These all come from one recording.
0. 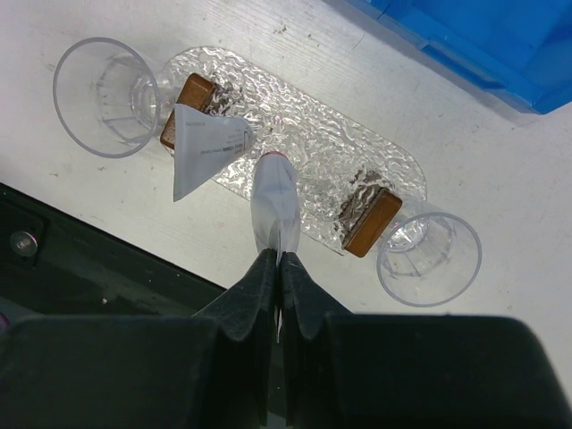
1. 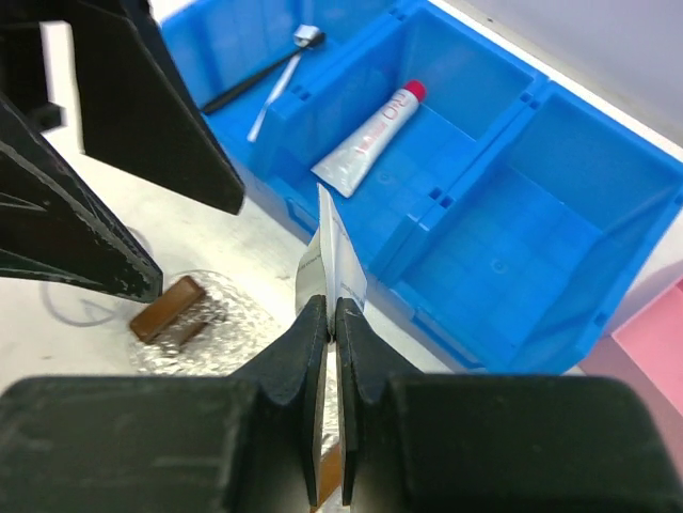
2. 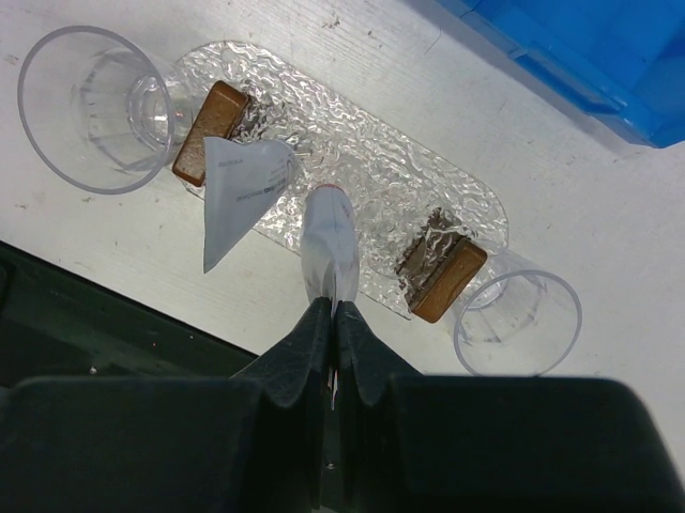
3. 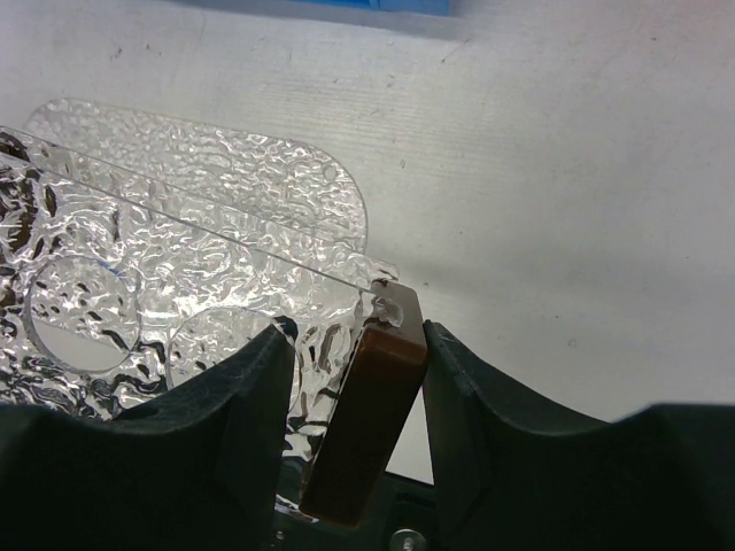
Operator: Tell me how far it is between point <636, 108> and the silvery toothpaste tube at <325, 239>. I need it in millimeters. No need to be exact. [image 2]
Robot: My estimate is 224 mm.
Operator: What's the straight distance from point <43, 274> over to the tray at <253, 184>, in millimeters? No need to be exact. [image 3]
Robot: I get 148 mm.
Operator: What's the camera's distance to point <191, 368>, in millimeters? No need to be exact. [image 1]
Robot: 380 mm, roughly.
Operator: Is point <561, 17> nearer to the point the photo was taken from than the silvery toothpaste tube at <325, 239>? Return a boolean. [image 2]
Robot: false
